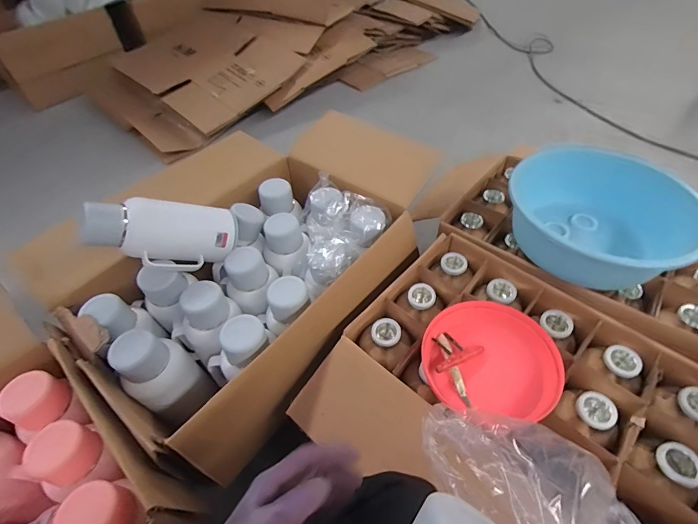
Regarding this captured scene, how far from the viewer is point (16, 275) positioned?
2.474 ft

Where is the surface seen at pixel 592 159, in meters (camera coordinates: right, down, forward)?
(0.550, -0.231, 0.839)

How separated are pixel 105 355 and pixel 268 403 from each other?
32.1cm

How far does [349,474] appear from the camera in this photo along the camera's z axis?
0.378 metres

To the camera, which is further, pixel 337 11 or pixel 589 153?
pixel 337 11

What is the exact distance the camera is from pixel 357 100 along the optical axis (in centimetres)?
181.2

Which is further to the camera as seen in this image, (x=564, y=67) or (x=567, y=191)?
(x=564, y=67)

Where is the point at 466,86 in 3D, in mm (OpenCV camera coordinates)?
(599, -895, 1891)

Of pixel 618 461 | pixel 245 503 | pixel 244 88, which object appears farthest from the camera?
pixel 244 88

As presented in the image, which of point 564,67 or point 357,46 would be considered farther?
point 564,67

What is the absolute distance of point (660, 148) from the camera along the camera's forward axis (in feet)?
4.823

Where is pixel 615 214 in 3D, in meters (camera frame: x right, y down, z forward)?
(0.611, -0.109, 0.850)

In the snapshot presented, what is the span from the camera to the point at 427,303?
77.5 cm

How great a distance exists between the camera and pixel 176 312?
32.29 inches

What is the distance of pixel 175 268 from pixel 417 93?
5.178 ft

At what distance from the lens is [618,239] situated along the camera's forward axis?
33.05 inches

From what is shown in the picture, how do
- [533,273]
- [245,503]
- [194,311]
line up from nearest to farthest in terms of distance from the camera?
[245,503] → [194,311] → [533,273]

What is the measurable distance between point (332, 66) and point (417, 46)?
27.80 inches

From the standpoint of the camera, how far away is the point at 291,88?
5.456ft

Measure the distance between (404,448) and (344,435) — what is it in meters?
0.106

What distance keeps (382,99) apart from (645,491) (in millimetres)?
1752

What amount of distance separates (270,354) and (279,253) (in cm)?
30.3

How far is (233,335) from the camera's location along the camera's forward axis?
70.3 cm
